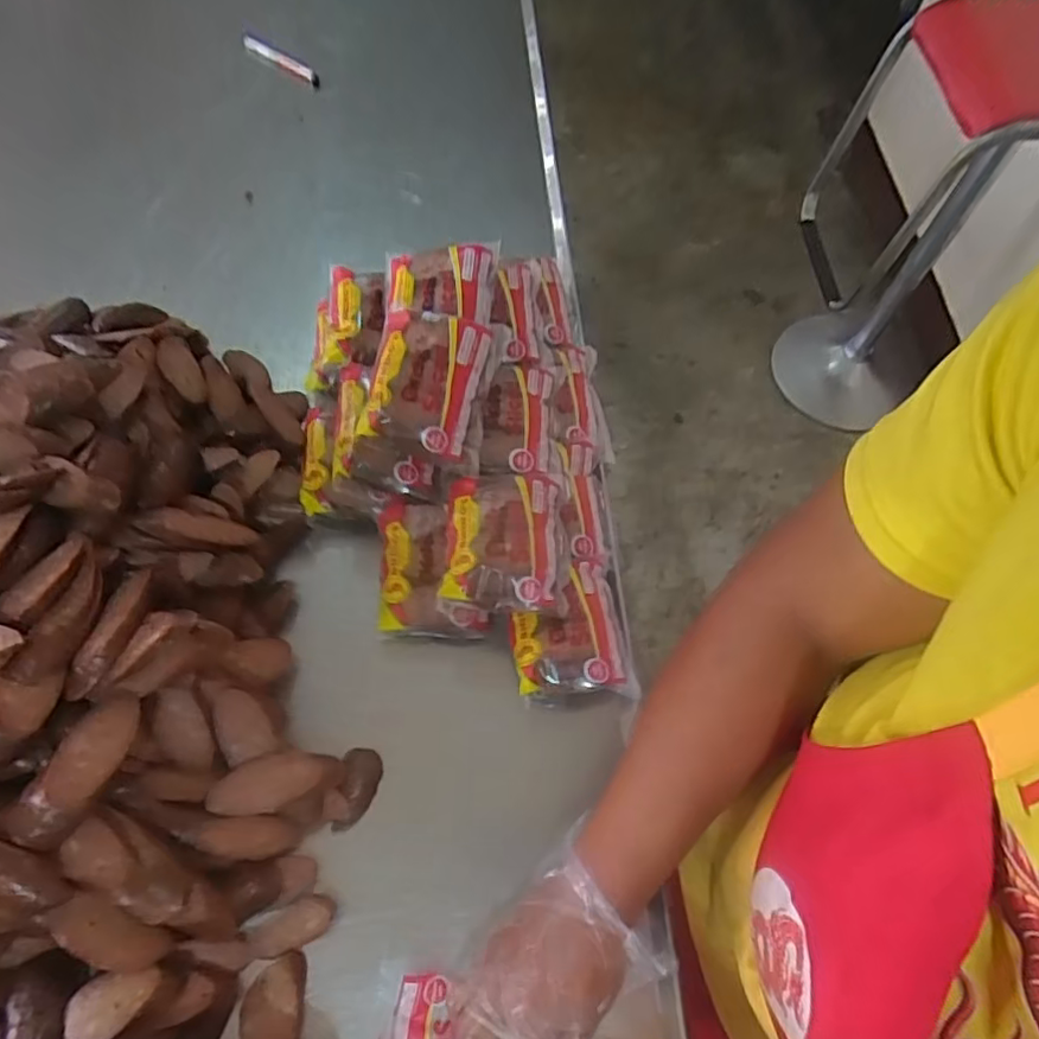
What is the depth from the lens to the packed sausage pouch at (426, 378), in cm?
61.4
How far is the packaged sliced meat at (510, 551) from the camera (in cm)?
61.1
